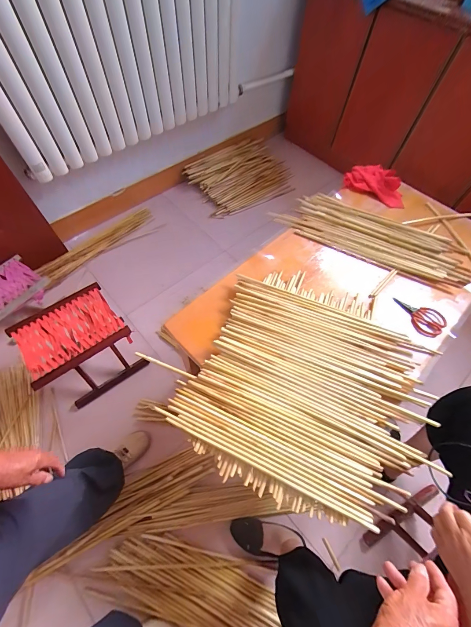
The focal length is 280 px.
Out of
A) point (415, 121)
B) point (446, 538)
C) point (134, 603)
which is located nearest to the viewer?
point (446, 538)

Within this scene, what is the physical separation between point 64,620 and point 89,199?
1.500 metres

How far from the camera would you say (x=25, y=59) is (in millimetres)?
898

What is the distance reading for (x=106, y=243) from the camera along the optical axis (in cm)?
140.7

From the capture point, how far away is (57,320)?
917mm

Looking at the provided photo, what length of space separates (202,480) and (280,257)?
2.533ft

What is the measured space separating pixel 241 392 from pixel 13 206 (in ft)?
3.979

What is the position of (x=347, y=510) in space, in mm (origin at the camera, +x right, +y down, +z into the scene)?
(226, 399, 570)

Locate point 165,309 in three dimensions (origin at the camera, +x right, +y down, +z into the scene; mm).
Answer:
(-309, -16, 1242)

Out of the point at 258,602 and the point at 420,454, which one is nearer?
the point at 420,454

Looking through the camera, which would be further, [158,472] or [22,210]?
[22,210]

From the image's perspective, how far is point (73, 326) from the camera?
0.922m

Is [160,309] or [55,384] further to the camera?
[160,309]

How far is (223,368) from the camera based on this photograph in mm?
706

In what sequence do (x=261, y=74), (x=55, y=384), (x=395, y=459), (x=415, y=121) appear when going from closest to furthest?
(x=395, y=459), (x=55, y=384), (x=415, y=121), (x=261, y=74)

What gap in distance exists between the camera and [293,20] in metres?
1.189

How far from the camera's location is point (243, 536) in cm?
85.7

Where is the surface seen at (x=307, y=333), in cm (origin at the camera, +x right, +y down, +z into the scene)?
(19.3, 5.3, 75.1)

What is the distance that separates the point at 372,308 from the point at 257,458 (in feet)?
1.681

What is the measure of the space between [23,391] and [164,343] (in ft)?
1.748

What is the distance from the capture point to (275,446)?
0.625 metres

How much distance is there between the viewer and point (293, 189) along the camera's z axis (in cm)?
155.3

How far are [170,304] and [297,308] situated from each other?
675 mm
